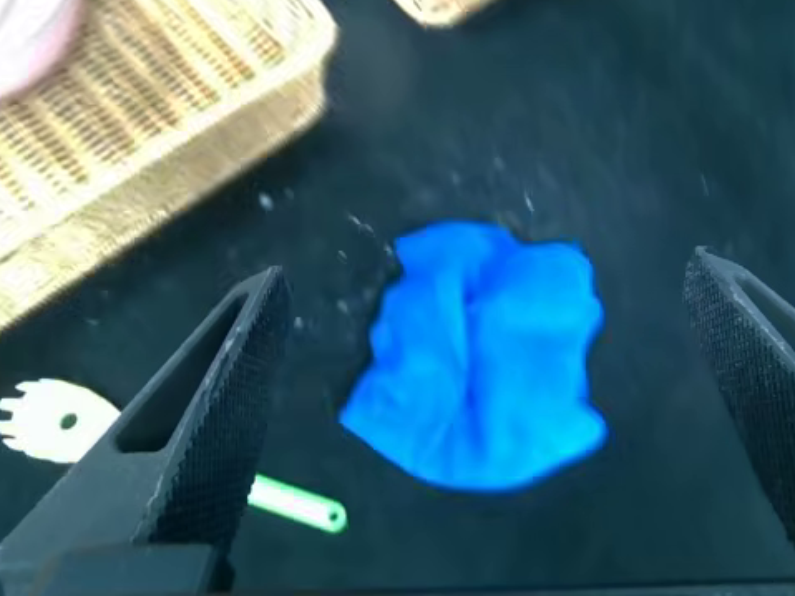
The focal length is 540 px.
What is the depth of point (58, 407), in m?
0.27
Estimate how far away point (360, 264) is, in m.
0.34
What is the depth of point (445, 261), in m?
0.31
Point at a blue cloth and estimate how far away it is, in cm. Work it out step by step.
Position in the image: (478, 357)
Edges: (371, 332), (588, 386)
Size in the image = √((588 − 371)² + (386 − 332)²) = 224 px
Actual size ≈ 12.9 cm
Depth = focal length × actual size / size in the image = 540 × 12.9 / 224 = 31.1 cm
